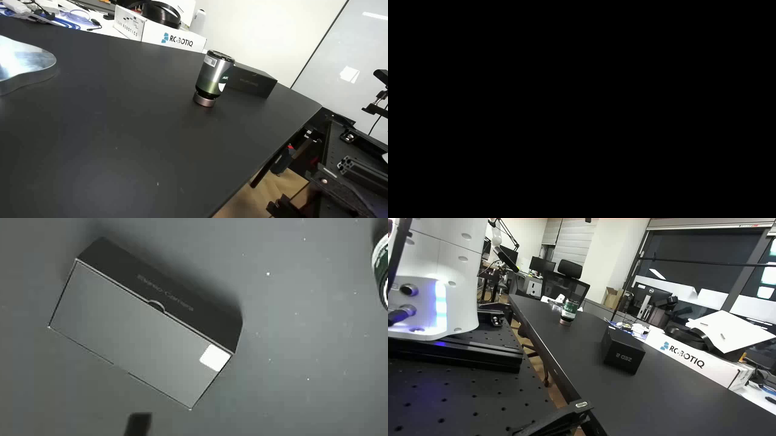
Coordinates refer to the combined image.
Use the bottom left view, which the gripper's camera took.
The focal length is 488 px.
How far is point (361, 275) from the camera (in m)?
0.544
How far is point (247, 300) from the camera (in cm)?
58.8
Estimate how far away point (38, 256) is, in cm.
61.1
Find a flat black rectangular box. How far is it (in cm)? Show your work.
Position in the image: (140, 328)
Endpoints: (69, 273), (226, 364)
Span in pixels = sqrt((226 - 69)^2 + (364 - 273)^2) = 181 px
Actual span ≈ 19.9 cm
Depth = focal length * actual span / span in pixels = 488 * 19.9 / 181 = 53.7 cm
